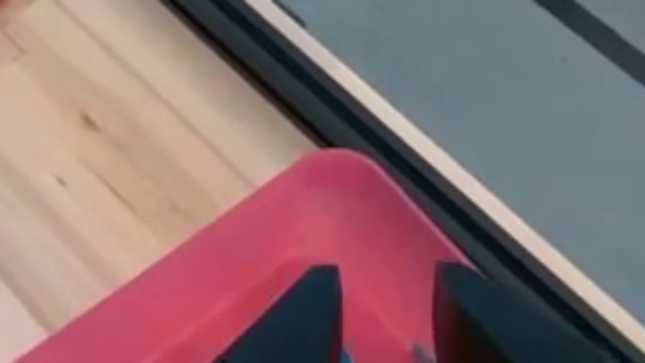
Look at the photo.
Let me know the depth of the spot at pixel [289, 48]. Reply in plain English.
I'd say 328 millimetres.
How far do you reckon the spot at pixel [641, 249] is from the spot at pixel [625, 90]? Reply in plain English.
Somewhere around 331 millimetres.
I want to know how far the spot at pixel [599, 359] is from the camera. Reply in plain English.
75 millimetres or so.
At what distance from the camera does the spot at pixel [144, 298] appear? Reply in plain English.
That's 247 millimetres.
Let me know the depth of the spot at pixel [625, 90]. Reply in plain English.
I'd say 1457 millimetres.
What distance separates the spot at pixel [29, 209] from the camera? Reply in plain English.
About 297 millimetres.
